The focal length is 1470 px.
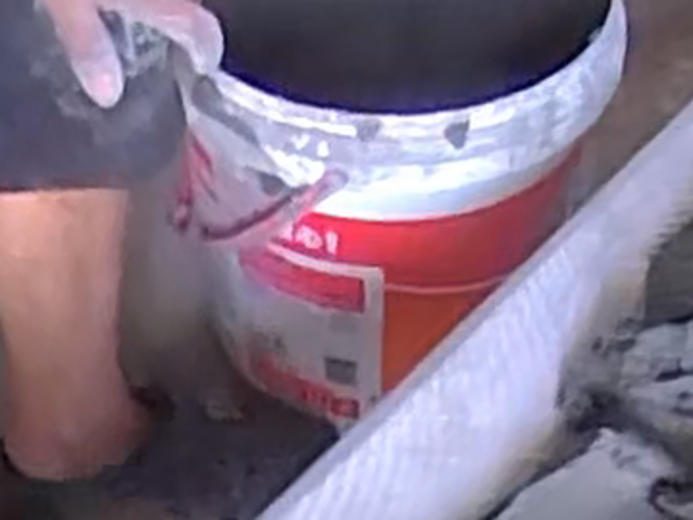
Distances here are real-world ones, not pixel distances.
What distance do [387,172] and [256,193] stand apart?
0.329ft

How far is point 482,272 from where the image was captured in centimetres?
103.5

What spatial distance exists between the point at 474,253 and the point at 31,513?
0.373 m

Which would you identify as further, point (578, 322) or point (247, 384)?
point (247, 384)

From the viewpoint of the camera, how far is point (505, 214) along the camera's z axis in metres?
1.031

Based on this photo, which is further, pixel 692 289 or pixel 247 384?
pixel 247 384

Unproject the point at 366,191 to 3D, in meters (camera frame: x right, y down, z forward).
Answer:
(0.013, -0.043, 0.930)

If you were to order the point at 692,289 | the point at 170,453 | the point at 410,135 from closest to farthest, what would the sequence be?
the point at 692,289 < the point at 410,135 < the point at 170,453

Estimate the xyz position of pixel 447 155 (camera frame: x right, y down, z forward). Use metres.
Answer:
(0.062, -0.065, 0.908)

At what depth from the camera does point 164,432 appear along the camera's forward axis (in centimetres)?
109.2

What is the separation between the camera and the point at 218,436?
1.091m

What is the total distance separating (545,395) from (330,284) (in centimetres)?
32.5

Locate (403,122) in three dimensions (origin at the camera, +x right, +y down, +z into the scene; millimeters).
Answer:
(35, -84, 903)

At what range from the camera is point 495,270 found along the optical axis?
103.5 centimetres

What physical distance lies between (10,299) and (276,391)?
0.279m

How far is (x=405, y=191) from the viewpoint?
0.927 metres

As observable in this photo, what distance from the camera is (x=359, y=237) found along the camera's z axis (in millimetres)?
990

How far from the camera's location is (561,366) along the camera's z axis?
0.731 meters

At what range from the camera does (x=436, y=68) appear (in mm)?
1243

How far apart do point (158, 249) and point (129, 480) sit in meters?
0.264

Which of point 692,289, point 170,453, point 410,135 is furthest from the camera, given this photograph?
point 170,453

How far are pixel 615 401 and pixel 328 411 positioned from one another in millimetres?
428
